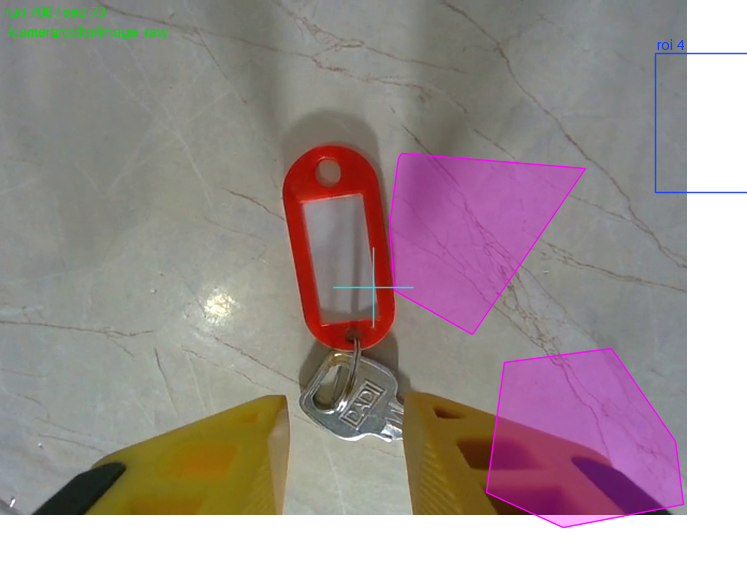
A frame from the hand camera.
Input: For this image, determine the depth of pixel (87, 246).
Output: 4.3 inches
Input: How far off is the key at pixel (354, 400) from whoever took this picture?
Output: 4.3 inches
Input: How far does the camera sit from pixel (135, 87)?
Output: 3.8 inches
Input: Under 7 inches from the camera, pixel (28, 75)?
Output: Yes
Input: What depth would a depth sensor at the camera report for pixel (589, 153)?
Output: 3.5 inches
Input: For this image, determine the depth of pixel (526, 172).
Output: 3.6 inches
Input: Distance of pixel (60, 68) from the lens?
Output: 3.9 inches
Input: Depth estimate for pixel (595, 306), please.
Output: 3.8 inches
